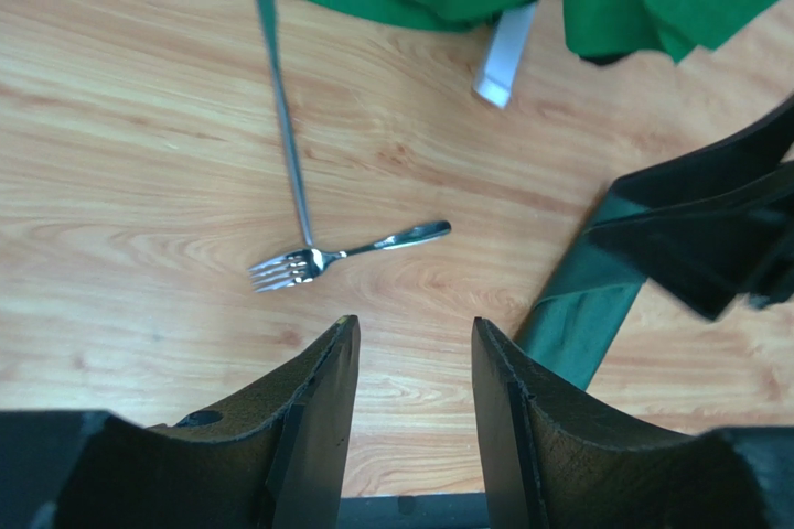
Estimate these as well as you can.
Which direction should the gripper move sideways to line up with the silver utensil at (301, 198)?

left

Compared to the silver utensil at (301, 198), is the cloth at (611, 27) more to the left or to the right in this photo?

right

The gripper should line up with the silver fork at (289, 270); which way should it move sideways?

left

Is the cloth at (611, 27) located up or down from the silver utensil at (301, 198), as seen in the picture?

up

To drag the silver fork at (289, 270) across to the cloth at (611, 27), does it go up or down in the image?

up

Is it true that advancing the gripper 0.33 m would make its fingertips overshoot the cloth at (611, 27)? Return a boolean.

true

